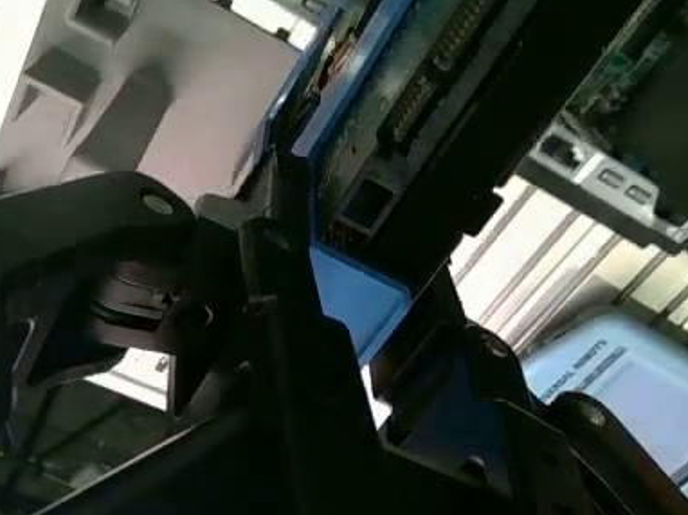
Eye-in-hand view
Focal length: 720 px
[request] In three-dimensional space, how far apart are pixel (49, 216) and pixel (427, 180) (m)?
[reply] 0.062m
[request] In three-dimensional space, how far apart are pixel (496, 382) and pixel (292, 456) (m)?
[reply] 0.052m
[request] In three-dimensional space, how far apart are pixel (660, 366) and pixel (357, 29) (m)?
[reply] 0.468m
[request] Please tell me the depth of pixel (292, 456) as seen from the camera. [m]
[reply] 0.072m
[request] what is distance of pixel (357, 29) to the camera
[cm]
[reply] 16.7cm
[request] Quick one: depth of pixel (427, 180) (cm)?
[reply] 12.4cm
